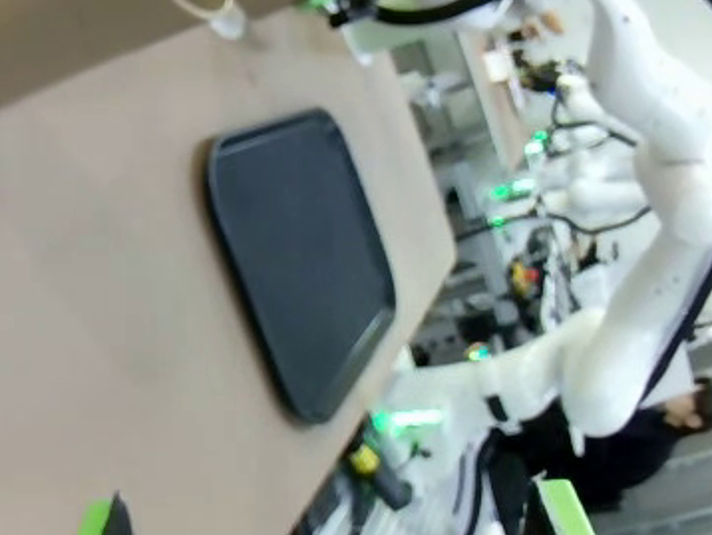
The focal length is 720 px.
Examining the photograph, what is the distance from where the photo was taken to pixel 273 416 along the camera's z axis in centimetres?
57.1

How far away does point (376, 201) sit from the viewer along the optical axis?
36.72 inches

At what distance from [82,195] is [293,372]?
26.1cm

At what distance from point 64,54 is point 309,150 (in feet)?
1.56

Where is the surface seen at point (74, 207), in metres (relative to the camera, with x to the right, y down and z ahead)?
(-0.171, -0.037, 0.417)

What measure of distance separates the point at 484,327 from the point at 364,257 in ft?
6.97

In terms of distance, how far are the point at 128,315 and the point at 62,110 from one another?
0.454 feet

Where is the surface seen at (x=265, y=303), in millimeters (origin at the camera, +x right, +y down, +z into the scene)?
(-76, 30, 604)

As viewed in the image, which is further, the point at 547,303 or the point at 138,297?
the point at 547,303

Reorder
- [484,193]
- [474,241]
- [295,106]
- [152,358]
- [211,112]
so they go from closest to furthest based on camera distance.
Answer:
[152,358] → [211,112] → [295,106] → [474,241] → [484,193]

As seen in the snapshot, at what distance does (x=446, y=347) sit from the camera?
2.96 meters

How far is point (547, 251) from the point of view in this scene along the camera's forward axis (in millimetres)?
2980

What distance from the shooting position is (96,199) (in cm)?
43.9

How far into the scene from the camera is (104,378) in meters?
0.41

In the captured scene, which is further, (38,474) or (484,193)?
(484,193)

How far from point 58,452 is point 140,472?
0.07m

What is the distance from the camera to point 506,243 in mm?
2674

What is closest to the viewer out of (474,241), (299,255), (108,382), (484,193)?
(108,382)

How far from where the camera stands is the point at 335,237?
2.523ft

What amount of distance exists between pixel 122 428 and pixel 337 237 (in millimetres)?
407

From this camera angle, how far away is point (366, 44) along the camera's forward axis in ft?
3.40

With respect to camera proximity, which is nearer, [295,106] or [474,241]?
[295,106]

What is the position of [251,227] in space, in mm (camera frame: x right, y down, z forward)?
(-89, -34, 612)
